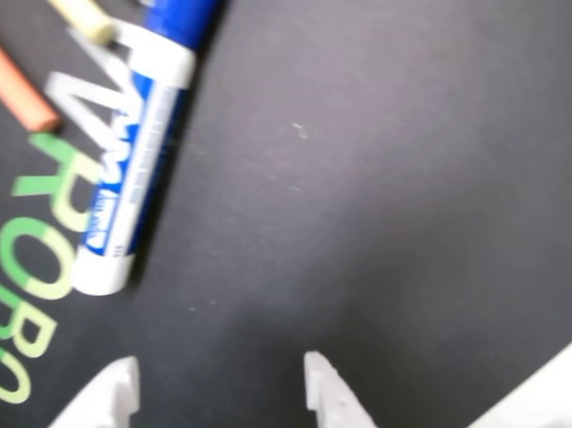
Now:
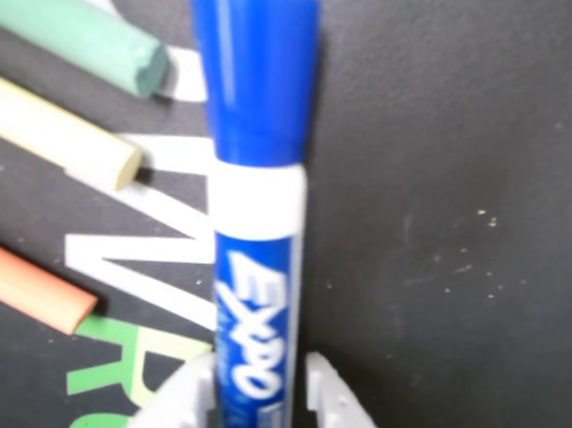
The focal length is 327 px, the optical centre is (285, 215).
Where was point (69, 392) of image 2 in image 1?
[12, 194]
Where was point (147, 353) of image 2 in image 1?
[78, 176]
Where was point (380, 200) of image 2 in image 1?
[243, 103]
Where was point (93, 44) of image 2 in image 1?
out of view
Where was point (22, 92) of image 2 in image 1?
out of view
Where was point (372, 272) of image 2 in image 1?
[230, 154]
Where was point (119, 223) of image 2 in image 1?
[87, 72]
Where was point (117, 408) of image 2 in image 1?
[41, 217]
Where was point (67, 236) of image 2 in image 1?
[54, 72]
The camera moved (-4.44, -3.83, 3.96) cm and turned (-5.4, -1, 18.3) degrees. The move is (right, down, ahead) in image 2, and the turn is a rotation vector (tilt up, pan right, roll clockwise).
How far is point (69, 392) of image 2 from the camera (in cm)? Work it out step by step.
In image 1: (12, 194)
Lens distortion: small
With the camera's turn undone = (12, 194) rotated by (5.4, 1, -18.3) degrees = (24, 249)
Shift in y = 249 - 392 = -143 px
Pixels from centre = 249 - 215 = 34 px
Depth = (focal length * move down - pixels from centre * move ahead) / shift = (327 * (-3.83) - 34 * 3.96) / (-143) = (-1252.41 - 134.64) / (-143) = -1387.05 / (-143) = 9.7 cm
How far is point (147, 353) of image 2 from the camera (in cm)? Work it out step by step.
In image 1: (78, 176)
Lens distortion: small
With the camera's turn undone = (78, 176) rotated by (5.4, 1, -18.3) degrees = (78, 212)
Shift in y = 212 - 353 = -141 px
Pixels from centre = 212 - 215 = -3 px
Depth = (focal length * move down - pixels from centre * move ahead) / shift = (327 * (-3.83) - (-3) * 3.96) / (-141) = (-1252.41 - (-11.88)) / (-141) = -1240.53 / (-141) = 8.8 cm
